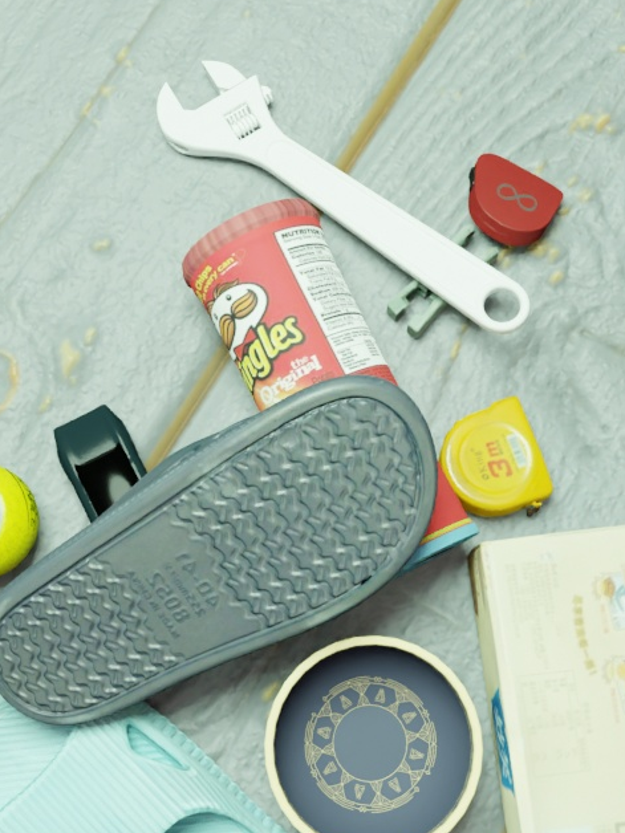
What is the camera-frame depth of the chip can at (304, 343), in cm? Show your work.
Opposite edges: (236, 213), (414, 567)
Physical size across the view ~ 22.4 cm
Size in the image = sqrt((414 - 236)**2 + (567 - 213)**2) = 396 px
Focal length ~ 1220 px
Depth = focal length * physical size / size in the image = 1220 * 22.4 / 396 = 69.0 cm
